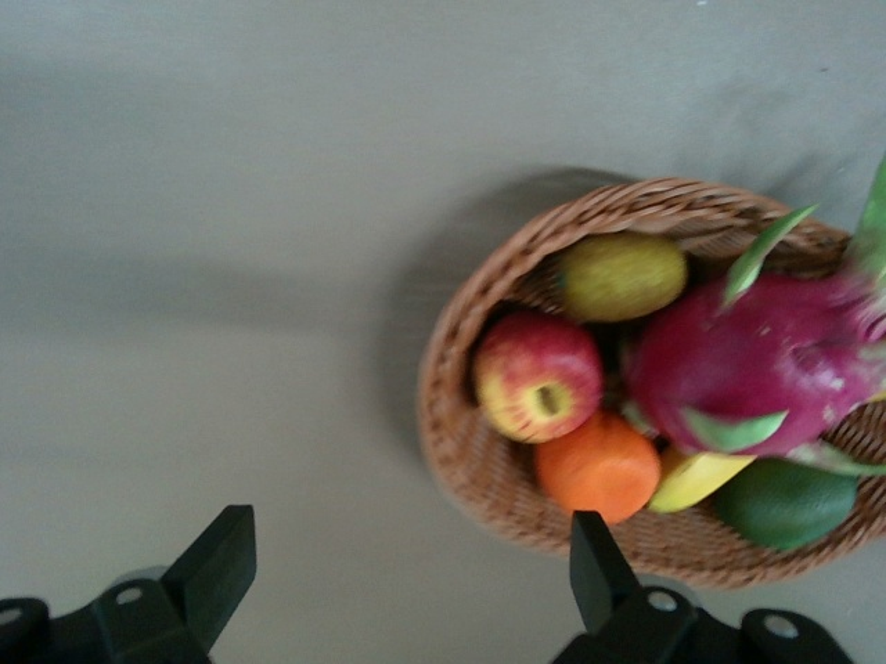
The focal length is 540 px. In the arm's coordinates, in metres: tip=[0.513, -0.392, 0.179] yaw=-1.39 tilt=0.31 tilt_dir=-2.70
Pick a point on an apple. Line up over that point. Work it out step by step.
Apple: pixel (536, 360)
Where the gripper would land: (404, 322)
Offset right in the picture ≈ 0.067 m
Offset up in the picture ≈ 0.002 m
Picture right, in the arm's axes = (cos(yaw), sin(yaw)) = (cos(-1.39), sin(-1.39)) = (0.180, -0.984)
Picture up, in the arm's axes = (-sin(yaw), cos(yaw)) = (0.984, 0.180)
Move = offset right × picture right + offset up × picture up = 0.067 × (0.180, -0.984) + 0.002 × (0.984, 0.180) = (0.014, -0.066) m
Goal = tip + move = (0.513, -0.392) + (0.014, -0.066) = (0.527, -0.458) m
Distance to move = √(0.014² + (-0.066)²) = 0.067 m
Lined up already (within 0.02 m)? 0.067 ≥ 0.02, so no
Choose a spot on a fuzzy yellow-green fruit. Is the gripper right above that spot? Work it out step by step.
Fuzzy yellow-green fruit: pixel (626, 275)
Where the gripper would land: (404, 322)
Offset right in the picture ≈ 0.110 m
Offset up in the picture ≈ 0.046 m
Picture right, in the arm's axes = (cos(yaw), sin(yaw)) = (cos(-1.39), sin(-1.39)) = (0.180, -0.984)
Picture up, in the arm's axes = (-sin(yaw), cos(yaw)) = (0.984, 0.180)
Move = offset right × picture right + offset up × picture up = 0.110 × (0.180, -0.984) + 0.046 × (0.984, 0.180) = (0.065, -0.100) m
Goal = tip + move = (0.513, -0.392) + (0.065, -0.100) = (0.578, -0.492) m
Distance to move = √(0.065² + (-0.100)²) = 0.119 m
Lined up (within 0.02 m)? 0.119 ≥ 0.02, so no
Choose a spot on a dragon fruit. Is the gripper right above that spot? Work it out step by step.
Dragon fruit: pixel (755, 363)
Where the gripper would land: (404, 322)
Offset right in the picture ≈ 0.162 m
Offset up in the picture ≈ 0.011 m (measured in the arm's xy plane; from this camera angle, the point appears below the landing spot)
Picture right, in the arm's axes = (cos(yaw), sin(yaw)) = (cos(-1.39), sin(-1.39)) = (0.180, -0.984)
Picture up, in the arm's axes = (-sin(yaw), cos(yaw)) = (0.984, 0.180)
Move = offset right × picture right + offset up × picture up = 0.162 × (0.180, -0.984) + 0.011 × (0.984, 0.180) = (0.040, -0.157) m
Goal = tip + move = (0.513, -0.392) + (0.040, -0.157) = (0.553, -0.549) m
Distance to move = √(0.040² + (-0.157)²) = 0.162 m
Lined up (within 0.02 m)? 0.162 ≥ 0.02, so no
